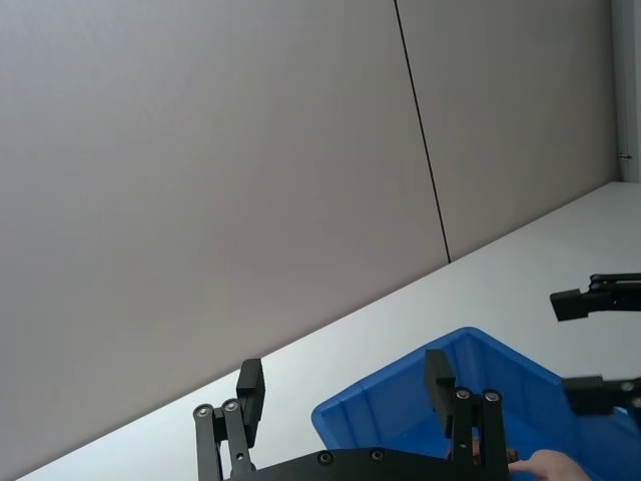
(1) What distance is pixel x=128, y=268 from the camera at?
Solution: 490 mm.
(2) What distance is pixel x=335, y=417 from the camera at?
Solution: 342 mm.
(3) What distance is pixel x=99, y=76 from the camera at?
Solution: 446 mm.
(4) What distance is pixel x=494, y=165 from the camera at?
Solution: 687 mm.
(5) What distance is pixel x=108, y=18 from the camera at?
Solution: 440 mm.
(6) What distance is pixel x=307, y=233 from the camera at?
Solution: 579 mm.
